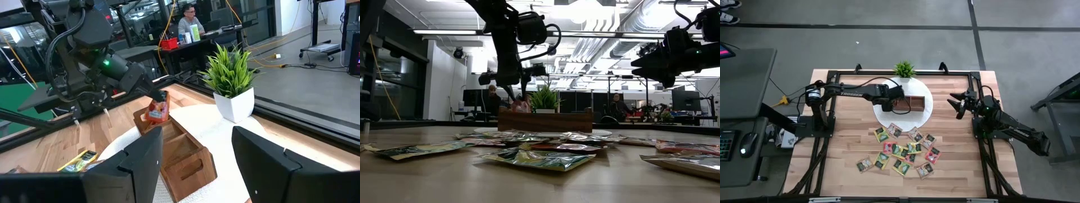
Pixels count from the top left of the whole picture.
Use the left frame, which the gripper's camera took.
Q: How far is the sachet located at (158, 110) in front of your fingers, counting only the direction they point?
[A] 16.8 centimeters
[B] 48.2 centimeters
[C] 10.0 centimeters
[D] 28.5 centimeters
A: D
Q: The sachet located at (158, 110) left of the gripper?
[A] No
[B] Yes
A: B
